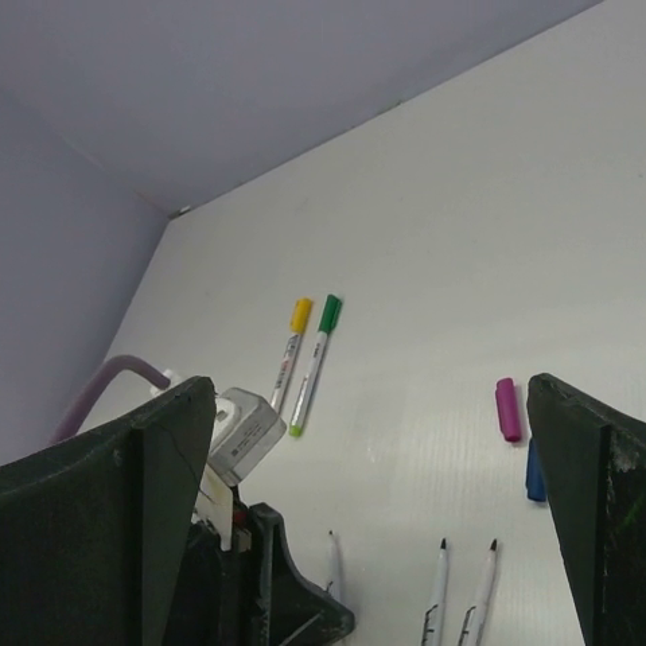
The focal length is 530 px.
Prompt: To shift the view from the magenta cap at (506, 400) toward the green cap at (333, 303), should the camera pan left or right?
A. left B. right
Response: A

Prompt: After rotating the photo 90 degrees clockwise, is the green cap at (333, 303) higher or lower than the magenta cap at (506, 400)?
A. lower B. higher
Response: B

